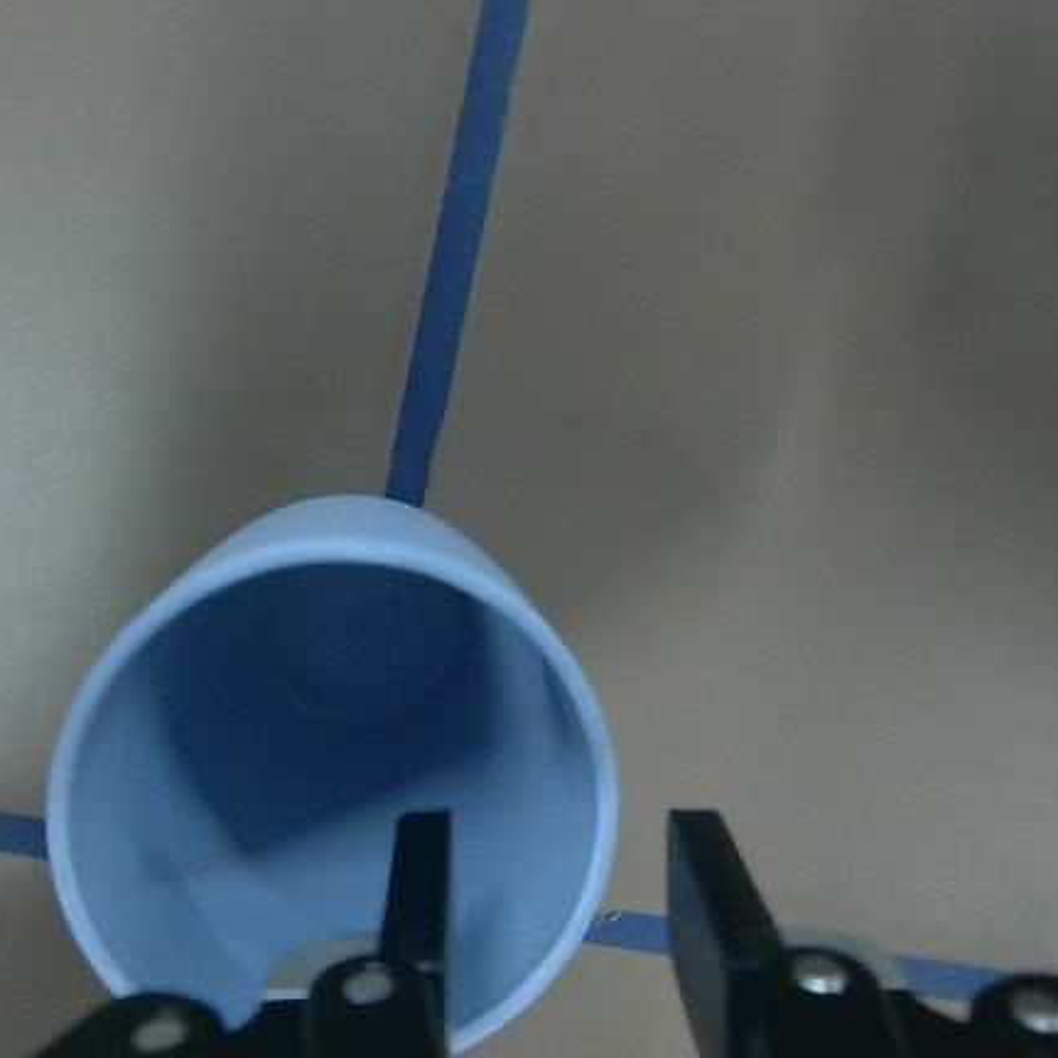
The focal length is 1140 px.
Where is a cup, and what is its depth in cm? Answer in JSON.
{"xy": [347, 671], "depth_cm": 25.9}
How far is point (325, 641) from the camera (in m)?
0.257
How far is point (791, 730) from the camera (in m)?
0.270
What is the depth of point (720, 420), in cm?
25.8
